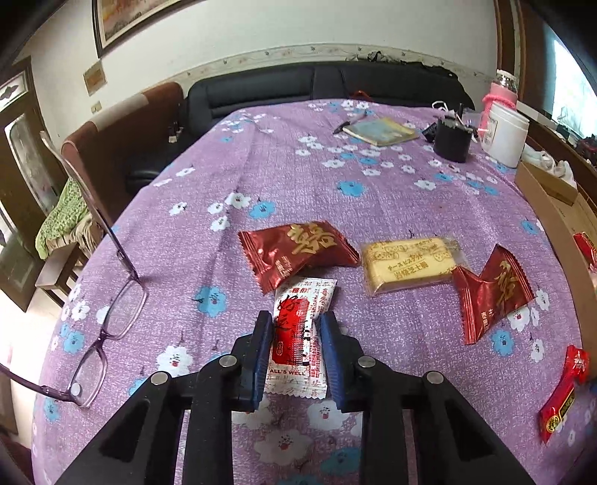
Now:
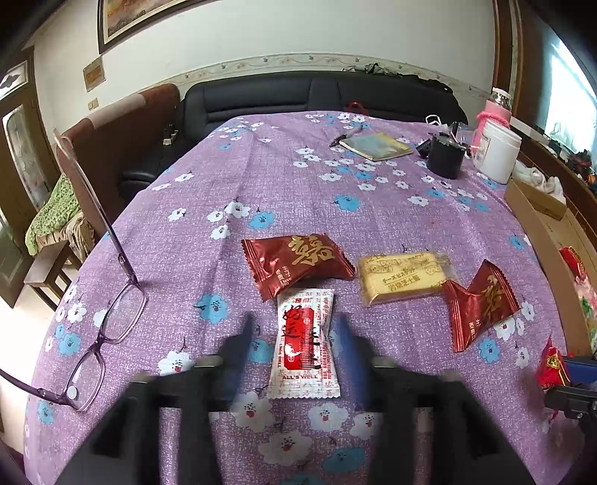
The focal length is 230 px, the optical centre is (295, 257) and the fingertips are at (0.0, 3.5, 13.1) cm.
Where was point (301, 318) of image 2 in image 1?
[294, 309]
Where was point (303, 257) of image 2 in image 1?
[303, 245]
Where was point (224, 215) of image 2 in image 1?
[224, 206]
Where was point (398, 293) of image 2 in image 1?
[405, 281]
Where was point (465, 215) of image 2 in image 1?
[474, 198]
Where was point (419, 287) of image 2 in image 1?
[427, 275]
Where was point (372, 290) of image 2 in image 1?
[377, 279]
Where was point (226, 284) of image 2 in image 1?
[225, 276]
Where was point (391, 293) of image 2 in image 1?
[398, 281]
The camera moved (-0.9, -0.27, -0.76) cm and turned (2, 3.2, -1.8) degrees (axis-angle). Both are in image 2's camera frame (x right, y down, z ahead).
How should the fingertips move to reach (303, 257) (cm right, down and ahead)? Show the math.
Same point in image 1: (303, 245)
Lens distortion: small
Corrected for the turn = (303, 245) rotated by (-2, -3.2, 1.8) degrees = (290, 253)
Shift in x = 290 - 303 = -13 px
Pixels from centre = 290 - 295 = -5 px
Depth = (focal length * move right - pixels from centre * move ahead) / shift = (230 * (-0.9) - (-5) * (-0.76)) / (-13) = (-207 - 3.8) / (-13) = -210.8 / (-13) = 16.2 cm
Right of the camera = (x - centre x) * depth / focal length = (303 - 295) * 16.2 / 230 = 0.6 cm
Down from the camera = (y - centre y) * depth / focal length = (257 - 257) * 16.2 / 230 = 0.0 cm
From the fingertips = (right, down, depth) - fingertips = (0.6, 0.0, 16.2) - (0.0, 3.5, 13.1) = (0.6, -3.5, 3.1) cm
Would the fingertips close on that exact spot? no
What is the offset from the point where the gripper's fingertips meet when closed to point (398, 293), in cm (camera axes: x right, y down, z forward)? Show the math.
Same point in image 1: (405, 281)
Lens distortion: small
Corrected for the turn = (405, 281) rotated by (-2, -3.2, 1.8) degrees = (389, 292)
Shift in x = 389 - 398 = -9 px, too small to triangulate
Depth ≈ 14.7 cm
Right of the camera ≈ 7.2 cm
Down from the camera ≈ 2.5 cm
From the fingertips = (right, down, depth) - fingertips = (7.2, 2.5, 14.7) - (0.0, 3.5, 13.1) = (7.2, -1.0, 1.6) cm
Would the fingertips close on that exact spot? no
